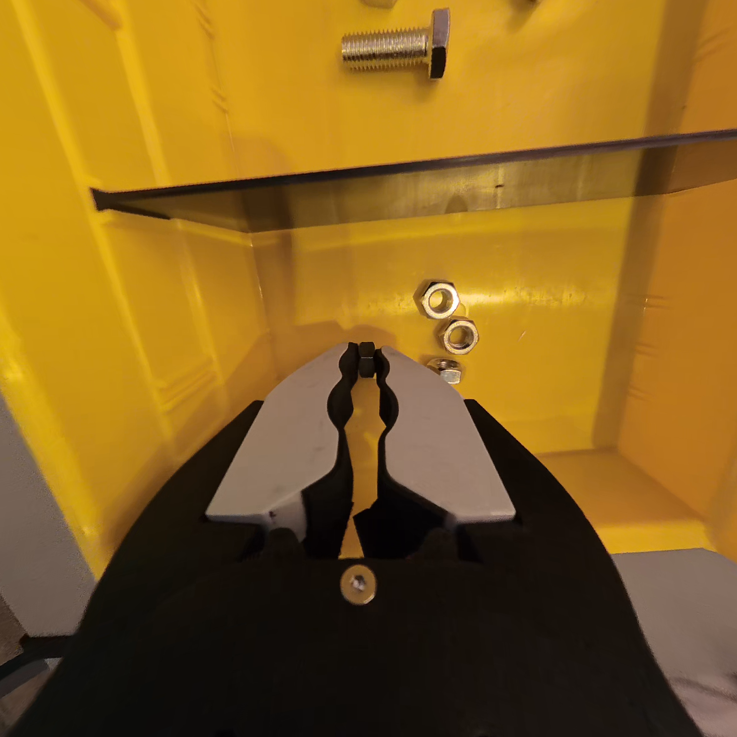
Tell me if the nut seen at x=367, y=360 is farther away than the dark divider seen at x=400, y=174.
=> Yep.
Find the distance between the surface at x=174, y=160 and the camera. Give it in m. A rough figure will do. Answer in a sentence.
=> The surface at x=174, y=160 is at a depth of 0.09 m.
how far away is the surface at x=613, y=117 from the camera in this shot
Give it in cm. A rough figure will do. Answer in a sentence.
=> The distance between the lens and the surface at x=613, y=117 is 12 cm.
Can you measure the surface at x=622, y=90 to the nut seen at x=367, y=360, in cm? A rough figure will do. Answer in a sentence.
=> The surface at x=622, y=90 and the nut seen at x=367, y=360 sit about 15 cm from each other.
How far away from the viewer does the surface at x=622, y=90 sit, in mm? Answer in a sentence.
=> The camera is separated from the surface at x=622, y=90 by 122 mm.
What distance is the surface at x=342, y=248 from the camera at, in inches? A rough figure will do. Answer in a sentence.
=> The surface at x=342, y=248 lies at roughly 6 in from the camera.
